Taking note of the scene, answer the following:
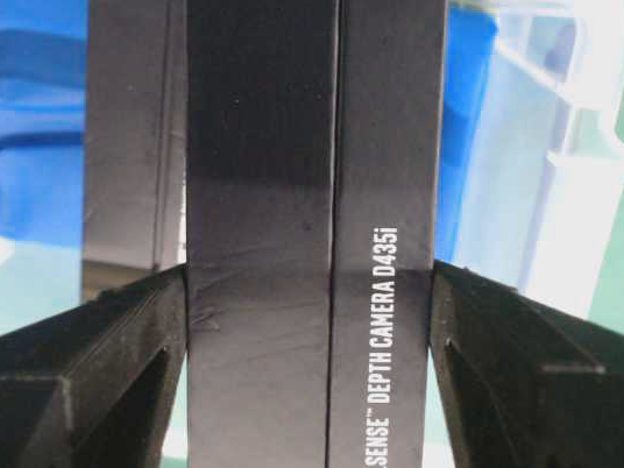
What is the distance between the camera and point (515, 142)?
1.004ft

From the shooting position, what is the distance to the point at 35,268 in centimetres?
43.5

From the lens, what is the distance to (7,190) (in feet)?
1.362

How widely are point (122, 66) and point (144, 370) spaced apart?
18.8cm

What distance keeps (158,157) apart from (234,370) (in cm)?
17.3

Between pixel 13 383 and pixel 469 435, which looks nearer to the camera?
pixel 13 383

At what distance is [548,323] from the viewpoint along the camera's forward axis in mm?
110

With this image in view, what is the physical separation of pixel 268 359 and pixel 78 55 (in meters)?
0.294

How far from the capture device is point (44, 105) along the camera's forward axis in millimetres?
398

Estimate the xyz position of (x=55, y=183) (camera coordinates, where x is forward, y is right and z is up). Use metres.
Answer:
(0.411, -0.139, 0.027)

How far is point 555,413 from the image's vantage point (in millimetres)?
88

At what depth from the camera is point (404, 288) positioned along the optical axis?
14.1 cm

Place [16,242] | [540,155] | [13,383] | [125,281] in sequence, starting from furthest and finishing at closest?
[16,242], [125,281], [540,155], [13,383]

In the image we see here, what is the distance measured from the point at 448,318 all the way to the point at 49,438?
0.073 metres

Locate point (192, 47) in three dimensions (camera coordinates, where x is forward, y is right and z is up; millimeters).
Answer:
(133, -21, 33)

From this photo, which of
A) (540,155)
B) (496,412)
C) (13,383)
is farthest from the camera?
(540,155)

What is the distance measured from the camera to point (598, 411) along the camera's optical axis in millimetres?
81

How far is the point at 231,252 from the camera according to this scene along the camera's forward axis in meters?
0.139

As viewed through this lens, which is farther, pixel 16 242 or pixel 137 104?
pixel 16 242

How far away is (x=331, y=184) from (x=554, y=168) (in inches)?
5.20

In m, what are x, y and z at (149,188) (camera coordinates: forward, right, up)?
(0.304, -0.065, 0.018)

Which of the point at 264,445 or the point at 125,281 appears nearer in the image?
the point at 264,445

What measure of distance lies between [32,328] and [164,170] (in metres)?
0.196
